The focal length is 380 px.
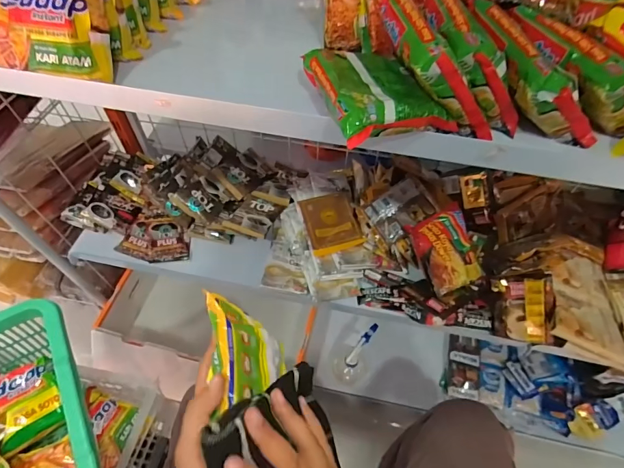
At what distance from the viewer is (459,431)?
637 mm

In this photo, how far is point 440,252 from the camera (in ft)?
2.053

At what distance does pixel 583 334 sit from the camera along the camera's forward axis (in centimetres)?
57.0

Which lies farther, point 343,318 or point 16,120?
point 343,318

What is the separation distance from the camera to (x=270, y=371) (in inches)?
13.34

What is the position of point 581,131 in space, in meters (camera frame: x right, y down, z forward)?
(0.248, -0.095, 0.349)

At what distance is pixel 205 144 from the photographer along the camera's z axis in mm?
822

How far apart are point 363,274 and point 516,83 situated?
1.404 feet

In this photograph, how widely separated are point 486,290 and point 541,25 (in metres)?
0.435

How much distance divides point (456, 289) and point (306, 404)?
411 mm

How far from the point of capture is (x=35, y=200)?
748 mm

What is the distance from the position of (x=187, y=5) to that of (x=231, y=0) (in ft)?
0.371

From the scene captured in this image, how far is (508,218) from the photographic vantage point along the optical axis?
2.245ft

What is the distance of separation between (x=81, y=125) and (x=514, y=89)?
0.959m

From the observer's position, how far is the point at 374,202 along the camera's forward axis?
670mm

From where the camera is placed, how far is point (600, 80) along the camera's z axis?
1.016 feet

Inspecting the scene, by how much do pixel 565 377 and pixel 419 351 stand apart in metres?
0.345

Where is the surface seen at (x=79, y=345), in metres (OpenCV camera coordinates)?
(-0.671, 0.322, 1.095)

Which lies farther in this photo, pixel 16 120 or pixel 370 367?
pixel 370 367

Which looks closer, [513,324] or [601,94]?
[601,94]

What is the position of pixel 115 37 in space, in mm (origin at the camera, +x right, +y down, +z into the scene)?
(-209, -210, 405)

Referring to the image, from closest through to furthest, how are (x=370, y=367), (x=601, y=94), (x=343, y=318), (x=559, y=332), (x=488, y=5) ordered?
1. (x=601, y=94)
2. (x=488, y=5)
3. (x=559, y=332)
4. (x=370, y=367)
5. (x=343, y=318)

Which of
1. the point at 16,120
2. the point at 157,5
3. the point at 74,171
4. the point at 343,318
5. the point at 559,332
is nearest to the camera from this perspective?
the point at 157,5
